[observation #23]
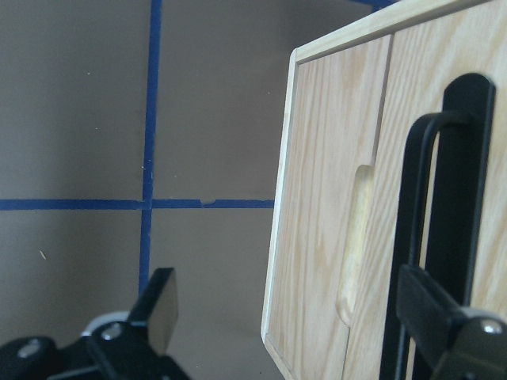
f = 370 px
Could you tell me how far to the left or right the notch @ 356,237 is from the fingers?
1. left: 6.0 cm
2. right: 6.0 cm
2.
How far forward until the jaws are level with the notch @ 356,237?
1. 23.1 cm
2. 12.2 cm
2.
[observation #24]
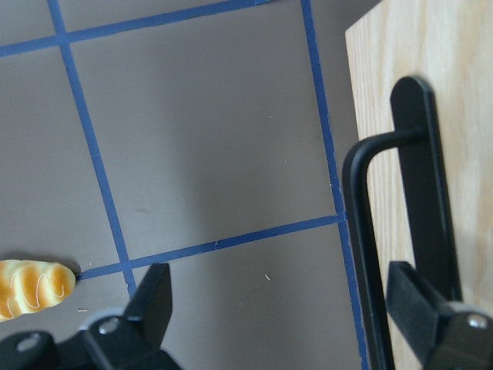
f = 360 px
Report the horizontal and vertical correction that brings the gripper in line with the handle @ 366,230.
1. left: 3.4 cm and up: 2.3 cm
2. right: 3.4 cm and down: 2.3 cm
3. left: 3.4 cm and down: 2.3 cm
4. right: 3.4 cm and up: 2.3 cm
4.
